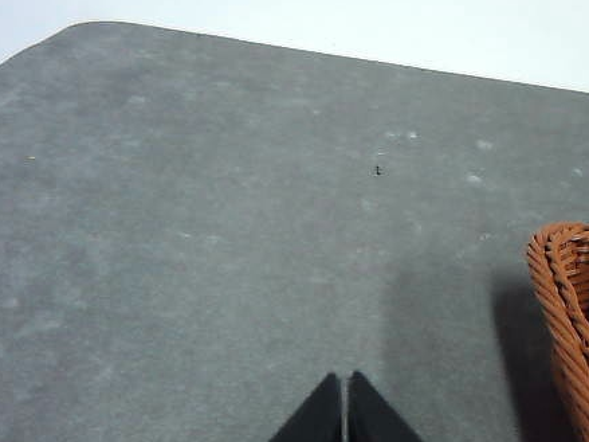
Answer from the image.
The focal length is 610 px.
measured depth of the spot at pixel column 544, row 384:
29.5 centimetres.
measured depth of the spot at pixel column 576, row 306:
24.2 centimetres.
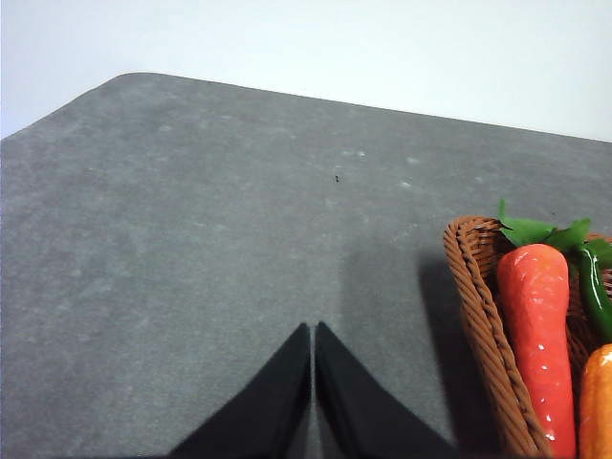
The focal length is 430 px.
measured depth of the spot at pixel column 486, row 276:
30.4 centimetres.
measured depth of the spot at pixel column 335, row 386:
8.9 centimetres.
